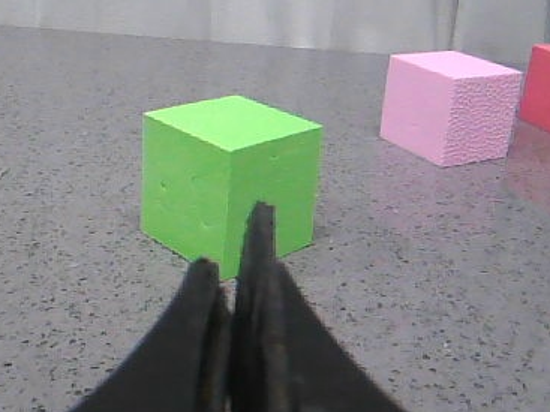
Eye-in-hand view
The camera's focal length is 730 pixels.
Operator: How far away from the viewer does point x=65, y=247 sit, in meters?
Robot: 0.342 m
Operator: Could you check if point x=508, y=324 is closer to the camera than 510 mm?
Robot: yep
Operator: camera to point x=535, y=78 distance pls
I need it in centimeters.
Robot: 57.6 cm
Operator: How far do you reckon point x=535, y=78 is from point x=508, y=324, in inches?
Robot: 12.4 in
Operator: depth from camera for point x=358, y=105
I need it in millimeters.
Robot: 602 mm
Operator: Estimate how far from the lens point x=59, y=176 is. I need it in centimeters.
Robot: 41.6 cm
